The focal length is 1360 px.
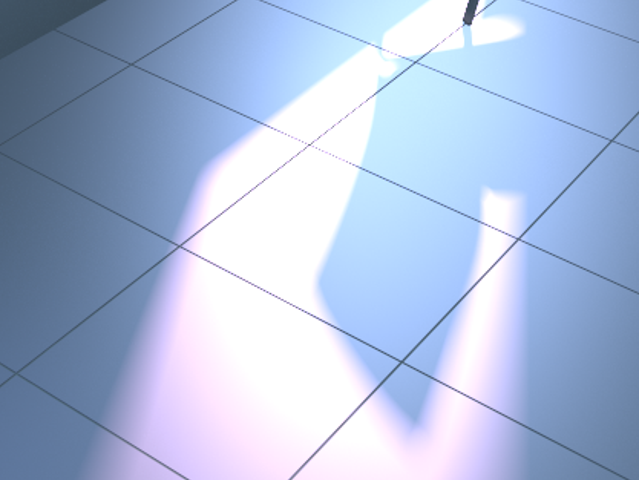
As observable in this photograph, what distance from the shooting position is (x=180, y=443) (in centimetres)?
173

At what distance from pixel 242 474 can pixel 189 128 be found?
2.52 ft

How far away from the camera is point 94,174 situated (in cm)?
216

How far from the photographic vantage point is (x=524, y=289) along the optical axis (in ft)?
6.69

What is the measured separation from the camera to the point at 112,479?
1.67 m

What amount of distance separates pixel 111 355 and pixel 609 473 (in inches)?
26.3

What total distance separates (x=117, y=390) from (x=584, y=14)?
1.38 m

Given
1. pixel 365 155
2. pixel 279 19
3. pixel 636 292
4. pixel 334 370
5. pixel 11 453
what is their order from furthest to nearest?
pixel 279 19 > pixel 365 155 > pixel 636 292 > pixel 334 370 > pixel 11 453

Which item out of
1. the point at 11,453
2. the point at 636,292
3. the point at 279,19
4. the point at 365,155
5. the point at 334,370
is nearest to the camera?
the point at 11,453

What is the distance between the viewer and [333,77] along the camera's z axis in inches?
96.7

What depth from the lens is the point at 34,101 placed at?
7.56 feet

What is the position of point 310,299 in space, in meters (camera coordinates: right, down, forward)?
(-0.01, 0.09, 1.97)

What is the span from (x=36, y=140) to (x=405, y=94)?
2.18 feet

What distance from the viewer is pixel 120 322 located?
1.89 m

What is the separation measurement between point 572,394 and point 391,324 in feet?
0.87

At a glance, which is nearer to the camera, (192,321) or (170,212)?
(192,321)

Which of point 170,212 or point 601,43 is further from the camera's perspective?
point 601,43

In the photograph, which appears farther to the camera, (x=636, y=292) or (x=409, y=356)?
(x=636, y=292)

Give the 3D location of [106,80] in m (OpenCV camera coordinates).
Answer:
(-0.38, -0.28, 2.38)

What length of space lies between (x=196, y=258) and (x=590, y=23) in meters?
1.08

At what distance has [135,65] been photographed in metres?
2.43

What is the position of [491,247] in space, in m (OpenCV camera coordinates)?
(0.26, 0.01, 2.11)

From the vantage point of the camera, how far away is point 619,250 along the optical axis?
213cm
